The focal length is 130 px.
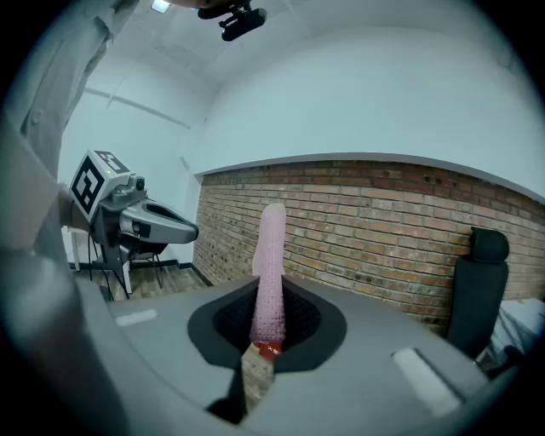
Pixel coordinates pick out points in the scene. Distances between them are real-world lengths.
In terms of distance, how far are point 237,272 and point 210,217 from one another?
0.76 m

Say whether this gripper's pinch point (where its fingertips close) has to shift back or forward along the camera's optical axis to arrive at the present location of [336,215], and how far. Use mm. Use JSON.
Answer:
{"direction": "forward", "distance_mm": 605}

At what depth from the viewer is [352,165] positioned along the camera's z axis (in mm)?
673

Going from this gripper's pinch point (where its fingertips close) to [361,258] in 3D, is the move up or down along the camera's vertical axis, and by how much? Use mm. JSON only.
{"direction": "down", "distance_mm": 195}

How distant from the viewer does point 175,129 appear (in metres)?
1.43

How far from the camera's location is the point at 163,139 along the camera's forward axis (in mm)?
1333

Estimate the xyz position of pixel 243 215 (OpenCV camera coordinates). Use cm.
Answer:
(-25.7, 1.2, 116.1)

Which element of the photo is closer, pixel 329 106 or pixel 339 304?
pixel 339 304

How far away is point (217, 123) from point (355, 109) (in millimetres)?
1622

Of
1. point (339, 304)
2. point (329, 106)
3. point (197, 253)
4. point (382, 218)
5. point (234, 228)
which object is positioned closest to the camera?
point (339, 304)

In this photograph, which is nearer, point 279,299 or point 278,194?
point 279,299

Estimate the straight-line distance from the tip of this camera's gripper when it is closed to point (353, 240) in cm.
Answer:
71.7

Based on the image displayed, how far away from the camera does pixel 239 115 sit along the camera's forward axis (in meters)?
1.16

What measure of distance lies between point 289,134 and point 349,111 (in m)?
0.40

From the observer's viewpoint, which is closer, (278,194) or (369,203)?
(369,203)

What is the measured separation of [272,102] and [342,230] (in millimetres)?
1150

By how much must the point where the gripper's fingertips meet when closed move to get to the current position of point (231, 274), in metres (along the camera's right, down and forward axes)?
(-0.405, 0.565, 1.089)

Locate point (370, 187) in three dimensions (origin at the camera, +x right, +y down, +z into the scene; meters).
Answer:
(0.550, -0.145, 0.612)

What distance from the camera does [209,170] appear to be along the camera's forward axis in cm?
140.7

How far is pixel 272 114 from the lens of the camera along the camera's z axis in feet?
2.91

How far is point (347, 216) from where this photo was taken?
0.68m

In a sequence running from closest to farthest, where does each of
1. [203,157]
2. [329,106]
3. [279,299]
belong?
[279,299] → [329,106] → [203,157]

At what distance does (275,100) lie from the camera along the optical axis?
893mm

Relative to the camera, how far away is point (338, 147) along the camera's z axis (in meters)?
0.59

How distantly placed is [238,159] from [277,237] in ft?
3.66

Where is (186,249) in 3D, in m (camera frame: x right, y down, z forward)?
(-1.317, 0.558, 1.720)

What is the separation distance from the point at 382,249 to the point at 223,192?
4.898ft
